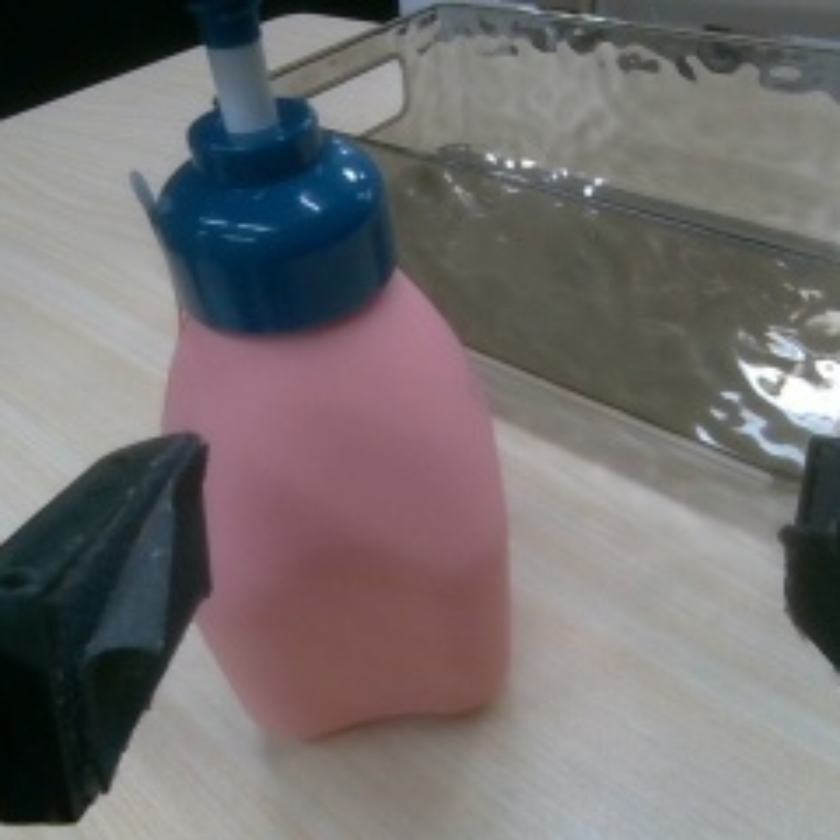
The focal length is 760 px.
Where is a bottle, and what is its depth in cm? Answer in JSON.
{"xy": [351, 621], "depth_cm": 14.8}
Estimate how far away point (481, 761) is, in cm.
18.1
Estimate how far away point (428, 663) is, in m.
0.165
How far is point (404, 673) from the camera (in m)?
0.166
